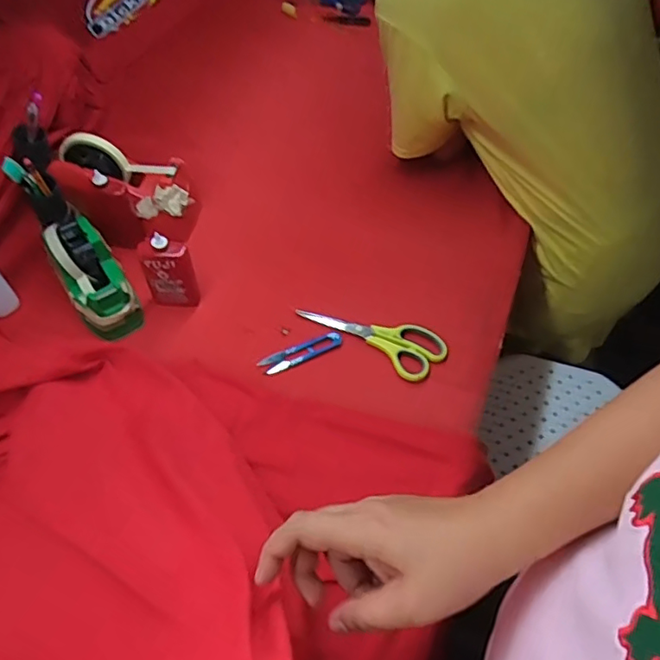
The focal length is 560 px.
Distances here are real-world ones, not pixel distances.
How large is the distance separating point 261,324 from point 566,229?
451mm

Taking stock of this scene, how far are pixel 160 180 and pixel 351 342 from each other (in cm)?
32.3

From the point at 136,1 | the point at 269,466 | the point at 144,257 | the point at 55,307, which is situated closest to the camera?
the point at 269,466

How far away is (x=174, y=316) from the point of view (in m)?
0.702

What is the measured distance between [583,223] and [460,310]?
0.778 feet

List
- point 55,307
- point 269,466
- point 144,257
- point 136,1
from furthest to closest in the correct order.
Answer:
point 136,1 → point 55,307 → point 144,257 → point 269,466

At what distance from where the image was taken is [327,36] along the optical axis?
1.036 m

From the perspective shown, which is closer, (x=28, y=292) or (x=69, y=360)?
(x=69, y=360)

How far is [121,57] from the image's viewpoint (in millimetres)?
956

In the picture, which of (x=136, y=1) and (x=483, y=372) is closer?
(x=483, y=372)

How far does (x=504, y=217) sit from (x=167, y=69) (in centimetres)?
61.2

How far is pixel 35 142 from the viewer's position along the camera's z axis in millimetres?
722

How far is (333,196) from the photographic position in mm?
840

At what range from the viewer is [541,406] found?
34.68 inches

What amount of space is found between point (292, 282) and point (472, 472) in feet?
1.112

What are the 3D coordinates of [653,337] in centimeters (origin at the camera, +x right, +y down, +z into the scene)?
(82.2, 1.9, 142.6)

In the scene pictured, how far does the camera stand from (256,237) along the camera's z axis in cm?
79.4

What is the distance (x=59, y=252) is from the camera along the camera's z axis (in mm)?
652

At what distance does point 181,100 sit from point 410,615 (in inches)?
32.74

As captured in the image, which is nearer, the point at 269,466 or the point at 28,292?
the point at 269,466

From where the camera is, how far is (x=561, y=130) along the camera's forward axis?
719 mm

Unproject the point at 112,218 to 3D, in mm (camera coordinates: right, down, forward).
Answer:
(-290, -149, 748)

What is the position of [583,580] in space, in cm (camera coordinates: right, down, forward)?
(13.2, 13.1, 29.2)
